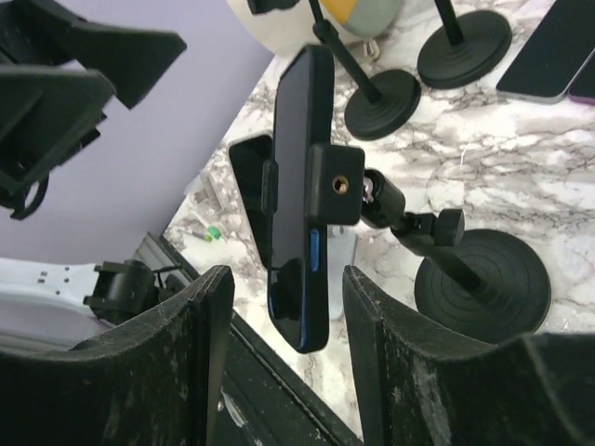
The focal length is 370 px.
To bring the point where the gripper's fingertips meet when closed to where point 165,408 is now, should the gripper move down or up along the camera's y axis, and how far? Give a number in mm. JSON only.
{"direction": "down", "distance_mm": 19}

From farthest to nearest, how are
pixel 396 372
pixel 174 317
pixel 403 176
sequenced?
pixel 403 176 → pixel 174 317 → pixel 396 372

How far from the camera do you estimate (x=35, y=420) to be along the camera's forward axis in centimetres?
4.5

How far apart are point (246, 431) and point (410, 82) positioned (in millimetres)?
479

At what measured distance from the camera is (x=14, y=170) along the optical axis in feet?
0.643

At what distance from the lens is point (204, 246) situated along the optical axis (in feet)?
2.132

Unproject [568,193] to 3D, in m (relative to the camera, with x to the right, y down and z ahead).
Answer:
(0.235, -0.028, 0.315)

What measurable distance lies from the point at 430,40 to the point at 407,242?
371 mm

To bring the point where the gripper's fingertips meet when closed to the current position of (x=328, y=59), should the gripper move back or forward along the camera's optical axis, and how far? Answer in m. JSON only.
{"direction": "forward", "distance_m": 0.021}

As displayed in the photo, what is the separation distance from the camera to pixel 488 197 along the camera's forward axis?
36.0 centimetres

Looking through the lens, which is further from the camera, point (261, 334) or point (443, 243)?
point (261, 334)

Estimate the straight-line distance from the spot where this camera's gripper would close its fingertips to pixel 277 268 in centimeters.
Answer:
6.7

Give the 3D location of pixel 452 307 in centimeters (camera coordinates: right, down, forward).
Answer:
(13.5, 7.2, 32.2)

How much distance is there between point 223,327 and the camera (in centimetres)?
12.8

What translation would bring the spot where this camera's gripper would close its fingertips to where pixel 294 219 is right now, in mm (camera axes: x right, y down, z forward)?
(3, -23, 39)

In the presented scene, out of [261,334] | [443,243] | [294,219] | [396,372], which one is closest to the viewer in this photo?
[396,372]

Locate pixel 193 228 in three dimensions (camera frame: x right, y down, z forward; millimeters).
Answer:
(-205, 5, 701)

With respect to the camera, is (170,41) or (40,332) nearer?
(170,41)

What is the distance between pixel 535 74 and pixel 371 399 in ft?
1.368

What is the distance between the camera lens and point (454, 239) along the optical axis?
0.706 feet

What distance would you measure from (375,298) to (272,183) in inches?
5.43

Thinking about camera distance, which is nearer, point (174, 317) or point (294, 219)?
point (174, 317)

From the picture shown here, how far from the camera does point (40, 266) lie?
0.489 metres

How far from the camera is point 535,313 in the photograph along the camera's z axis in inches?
11.18

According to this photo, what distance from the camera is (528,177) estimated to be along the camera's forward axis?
1.124 feet

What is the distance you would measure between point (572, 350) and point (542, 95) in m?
0.420

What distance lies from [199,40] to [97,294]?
54.7 centimetres
